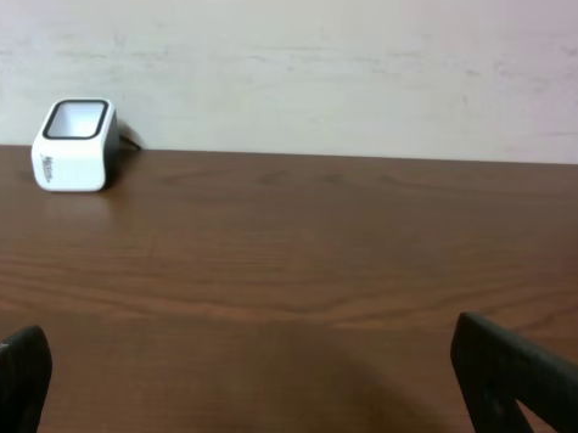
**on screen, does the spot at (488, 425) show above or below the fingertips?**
below

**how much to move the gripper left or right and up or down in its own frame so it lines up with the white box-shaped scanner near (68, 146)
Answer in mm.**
left: 212, down: 53

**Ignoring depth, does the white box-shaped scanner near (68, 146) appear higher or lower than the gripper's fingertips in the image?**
higher

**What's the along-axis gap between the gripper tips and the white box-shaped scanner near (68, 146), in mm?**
391

